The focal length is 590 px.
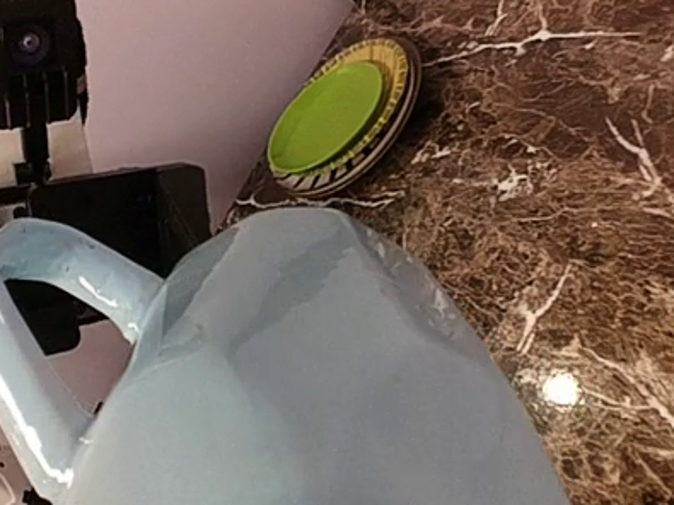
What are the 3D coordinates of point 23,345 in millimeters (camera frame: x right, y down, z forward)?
(-55, 17, 92)

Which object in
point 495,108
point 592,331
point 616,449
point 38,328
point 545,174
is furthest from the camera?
point 495,108

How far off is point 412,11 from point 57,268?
0.647 meters

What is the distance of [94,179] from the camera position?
0.689 feet

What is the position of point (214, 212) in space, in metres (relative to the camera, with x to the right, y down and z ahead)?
(-0.170, -0.055, 0.798)

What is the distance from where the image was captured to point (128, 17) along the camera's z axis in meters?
0.664

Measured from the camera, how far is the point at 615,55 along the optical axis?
43.0 cm

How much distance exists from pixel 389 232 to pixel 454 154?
0.303ft

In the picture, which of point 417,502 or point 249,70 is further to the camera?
point 249,70

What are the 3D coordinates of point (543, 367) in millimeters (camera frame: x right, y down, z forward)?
(137, 77, 368)

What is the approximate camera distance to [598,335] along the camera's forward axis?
351 millimetres

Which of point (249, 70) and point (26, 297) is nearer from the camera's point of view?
point (26, 297)

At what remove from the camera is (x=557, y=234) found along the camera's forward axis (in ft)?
1.331

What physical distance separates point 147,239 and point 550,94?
1.224ft

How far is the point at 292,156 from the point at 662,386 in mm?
433

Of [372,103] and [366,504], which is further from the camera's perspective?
[372,103]

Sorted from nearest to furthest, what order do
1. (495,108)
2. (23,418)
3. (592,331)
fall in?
1. (23,418)
2. (592,331)
3. (495,108)

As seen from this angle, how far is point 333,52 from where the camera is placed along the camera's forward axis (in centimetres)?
76.1

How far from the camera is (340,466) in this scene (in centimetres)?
6.4

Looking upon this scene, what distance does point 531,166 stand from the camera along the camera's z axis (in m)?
0.447

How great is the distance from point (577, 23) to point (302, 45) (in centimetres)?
44.2

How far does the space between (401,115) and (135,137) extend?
36.2 cm

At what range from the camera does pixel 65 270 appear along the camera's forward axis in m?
0.117
